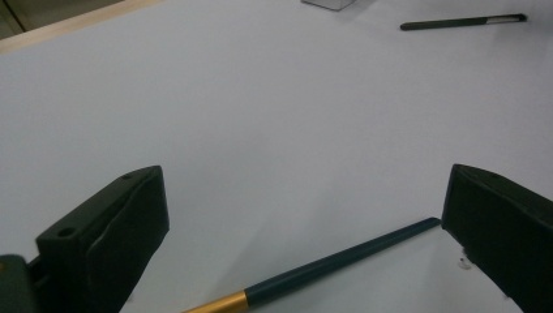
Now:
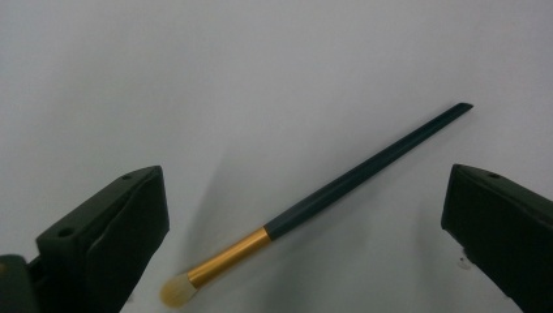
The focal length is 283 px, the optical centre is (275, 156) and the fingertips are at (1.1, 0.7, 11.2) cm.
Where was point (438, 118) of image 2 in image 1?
[413, 225]
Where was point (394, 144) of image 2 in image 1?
[373, 239]
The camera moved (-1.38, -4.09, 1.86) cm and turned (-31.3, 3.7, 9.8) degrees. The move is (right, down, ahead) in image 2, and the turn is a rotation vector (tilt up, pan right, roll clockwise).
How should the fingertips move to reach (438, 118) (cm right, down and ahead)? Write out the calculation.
In image 1: (413, 225)
Lens distortion: small
Without the rotation = (413, 225) rotated by (31.3, -3.7, -9.8) degrees = (392, 43)
Parallax in y = 43 − 118 = -75 px
Pixels from centre = 43 − 156 = -113 px
Depth = (focal length × move down − pixels from centre × move ahead) / parallax = (283 × (-4.09) − (-113) × 1.86) / (-75) = (-1157.47 − (-210.18)) / (-75) = -947.29 / (-75) = 12.6 cm
Right of the camera = (x − centre x) × depth / focal length = (438 − 275) × 12.6 / 283 = 7.3 cm
Down from the camera = (y − centre y) × depth / focal length = (118 − 156) × 12.6 / 283 = -1.7 cm
Offset = (right, down, depth) − fingertips = (7.3, -1.7, 12.6) − (1.1, 0.7, 11.2) = (6.2, -2.4, 1.4) cm
Is that point where the fingertips would close? no
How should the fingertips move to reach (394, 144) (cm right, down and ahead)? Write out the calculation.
In image 1: (373, 239)
Lens distortion: small
Without the rotation = (373, 239) rotated by (31.3, -3.7, -9.8) degrees = (352, 65)
Parallax in y = 65 − 144 = -79 px
Pixels from centre = 65 − 156 = -91 px
Depth = (focal length × move down − pixels from centre × move ahead) / parallax = (283 × (-4.09) − (-91) × 1.86) / (-79) = (-1157.47 − (-169.26)) / (-79) = -988.21 / (-79) = 12.5 cm
Right of the camera = (x − centre x) × depth / focal length = (394 − 275) × 12.5 / 283 = 5.3 cm
Down from the camera = (y − centre y) × depth / focal length = (144 − 156) × 12.5 / 283 = -0.5 cm
Offset = (right, down, depth) − fingertips = (5.3, -0.5, 12.5) − (1.1, 0.7, 11.2) = (4.2, -1.2, 1.3) cm
Is that point where the fingertips would close? no
